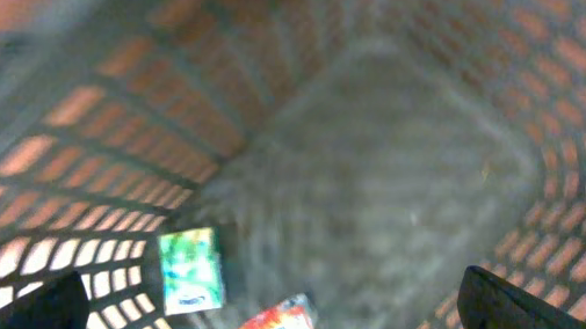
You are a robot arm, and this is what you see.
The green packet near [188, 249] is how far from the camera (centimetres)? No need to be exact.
34 centimetres
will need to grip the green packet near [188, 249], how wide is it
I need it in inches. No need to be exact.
2 inches
